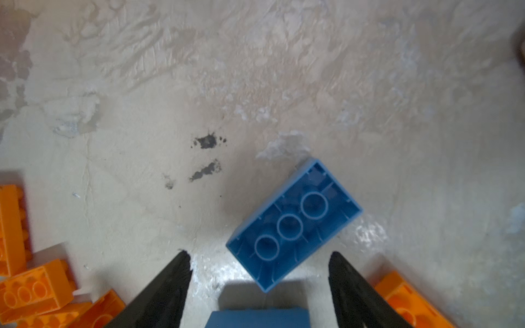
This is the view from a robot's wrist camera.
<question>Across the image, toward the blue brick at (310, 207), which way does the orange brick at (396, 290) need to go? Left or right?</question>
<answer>left</answer>
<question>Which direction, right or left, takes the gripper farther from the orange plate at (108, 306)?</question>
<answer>right</answer>
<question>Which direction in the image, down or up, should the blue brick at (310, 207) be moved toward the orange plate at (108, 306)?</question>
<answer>down</answer>
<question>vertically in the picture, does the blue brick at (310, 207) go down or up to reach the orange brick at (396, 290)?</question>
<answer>down</answer>
